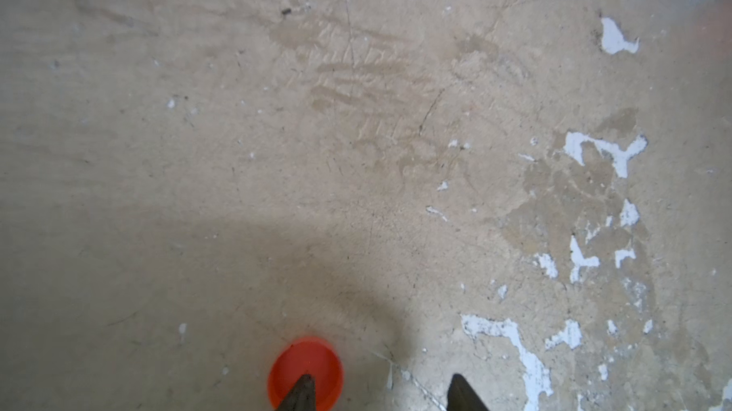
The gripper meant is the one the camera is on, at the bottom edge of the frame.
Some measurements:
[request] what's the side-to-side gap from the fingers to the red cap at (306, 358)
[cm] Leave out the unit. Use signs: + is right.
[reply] -2.9
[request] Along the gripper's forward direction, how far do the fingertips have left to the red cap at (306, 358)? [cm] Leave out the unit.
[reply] 0.8
